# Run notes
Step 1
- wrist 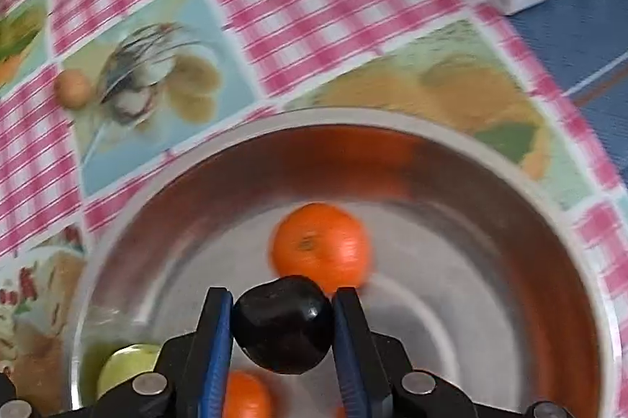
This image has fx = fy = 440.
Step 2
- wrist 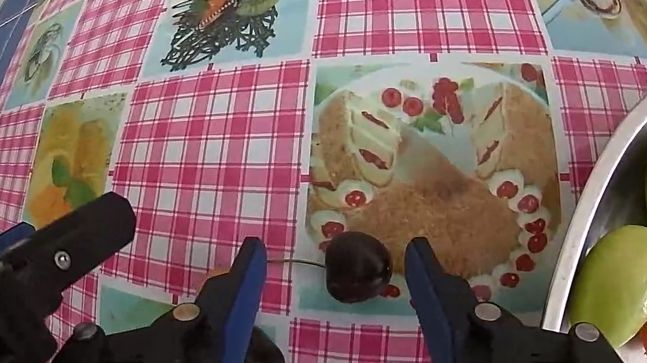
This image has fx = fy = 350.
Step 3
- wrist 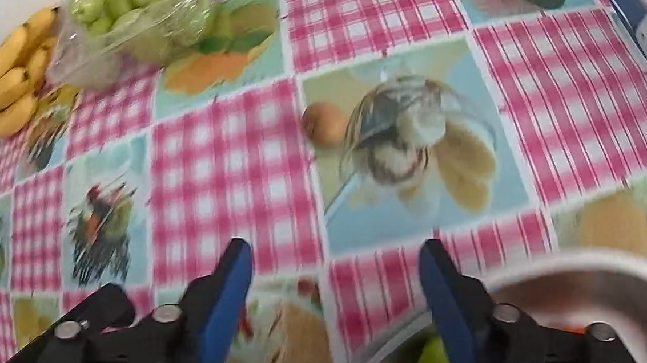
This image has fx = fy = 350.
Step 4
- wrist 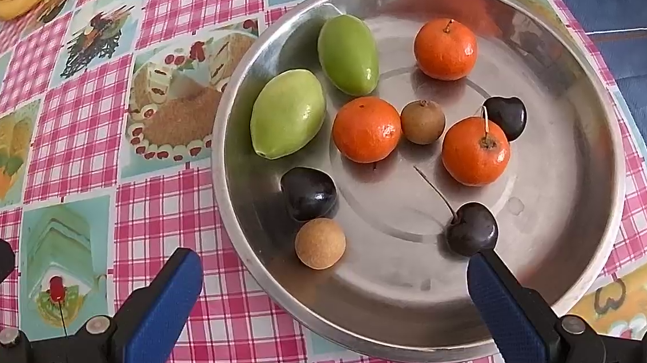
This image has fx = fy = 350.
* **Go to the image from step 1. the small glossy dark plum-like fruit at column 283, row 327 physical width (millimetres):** 27
